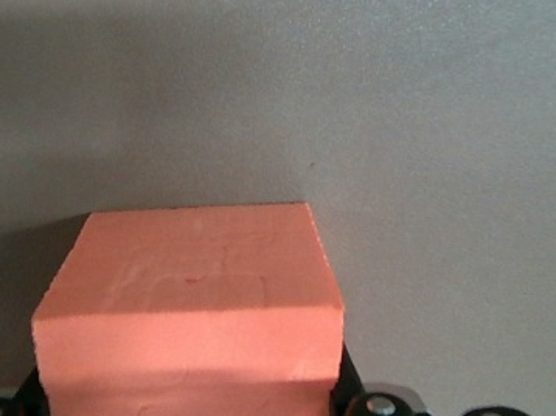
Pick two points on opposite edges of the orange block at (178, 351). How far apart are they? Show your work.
Physical span ≈ 5.9 cm
Opposite edges: (36, 351), (340, 351)
Span in pixels = 340 - 36 = 304 px
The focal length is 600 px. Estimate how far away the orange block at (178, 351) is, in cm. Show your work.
Distance from the camera = focal length · physical span / span in pixels = 600 · 5.9 / 304 = 11.6 cm
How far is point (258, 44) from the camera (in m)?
0.16
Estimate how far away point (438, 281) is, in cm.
18.0
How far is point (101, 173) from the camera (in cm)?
16.8
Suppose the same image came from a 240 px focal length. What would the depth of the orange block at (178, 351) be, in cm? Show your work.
Distance from the camera = focal length · physical span / span in pixels = 240 · 5.9 / 304 = 4.7 cm
